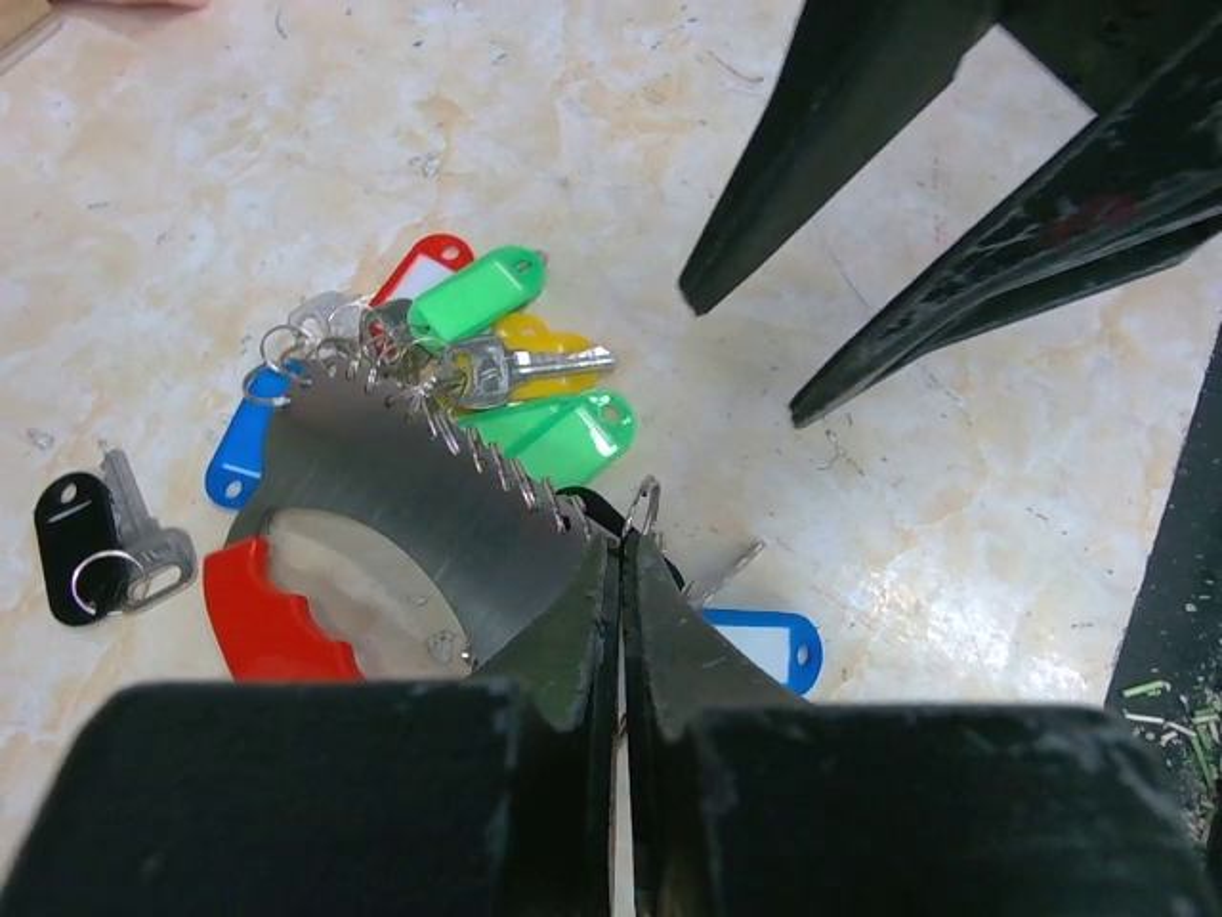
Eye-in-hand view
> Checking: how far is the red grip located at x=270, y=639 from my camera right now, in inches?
7.7
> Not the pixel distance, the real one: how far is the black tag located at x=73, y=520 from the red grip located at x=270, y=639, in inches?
3.1
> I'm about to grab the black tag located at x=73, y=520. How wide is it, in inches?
0.9
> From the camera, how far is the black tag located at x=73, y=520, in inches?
8.5
